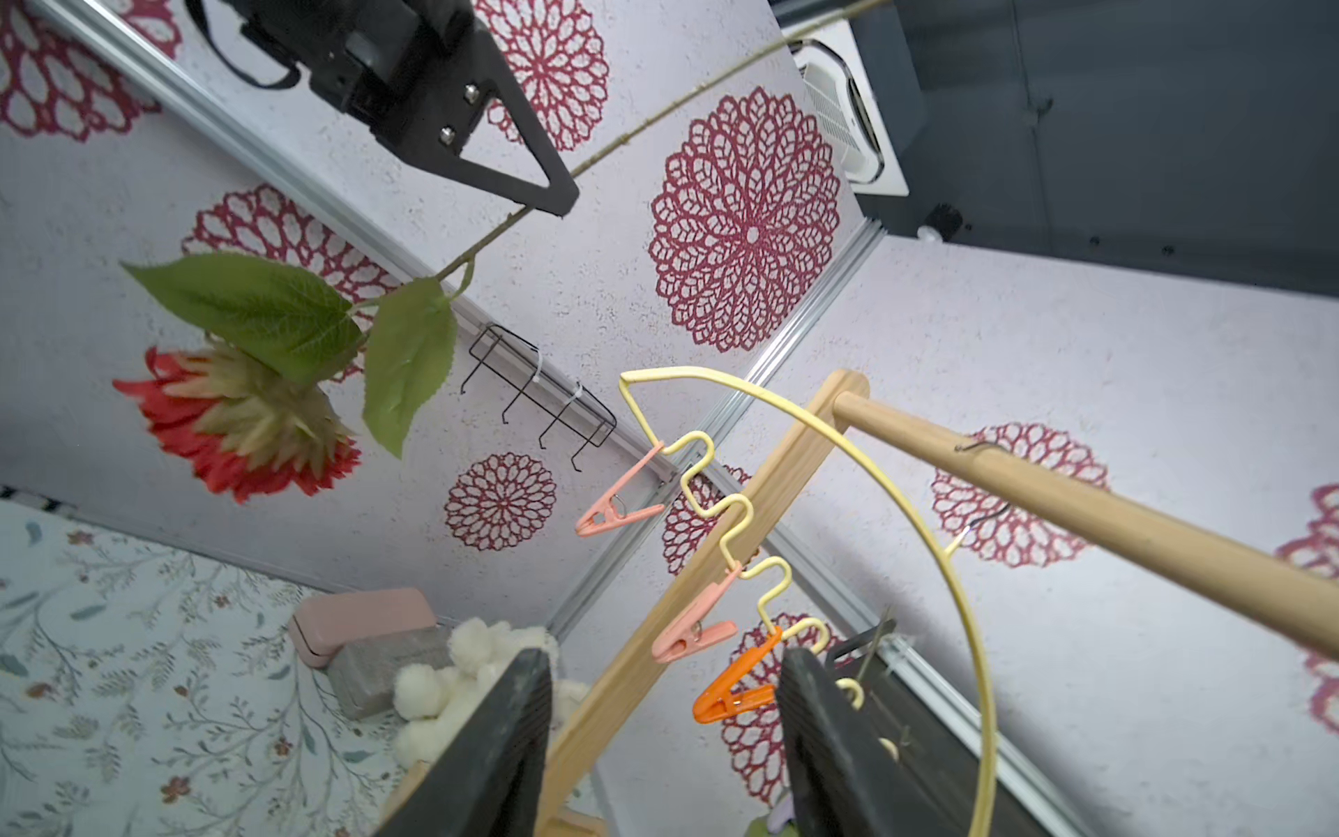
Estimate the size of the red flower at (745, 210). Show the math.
Physical span ≈ 36.6 cm
Edge pixels: (671, 312), (814, 118)
Apparent span = √((814 − 671)² + (312 − 118)²) = 241 px
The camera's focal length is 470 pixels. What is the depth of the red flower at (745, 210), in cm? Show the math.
Depth = focal length × physical span / apparent span = 470 × 36.6 / 241 = 71.4 cm
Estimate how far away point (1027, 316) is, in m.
0.633
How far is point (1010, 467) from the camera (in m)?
0.297
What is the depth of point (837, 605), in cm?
58.1
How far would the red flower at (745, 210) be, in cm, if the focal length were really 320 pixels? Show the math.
Depth = focal length × physical span / apparent span = 320 × 36.6 / 241 = 48.6 cm
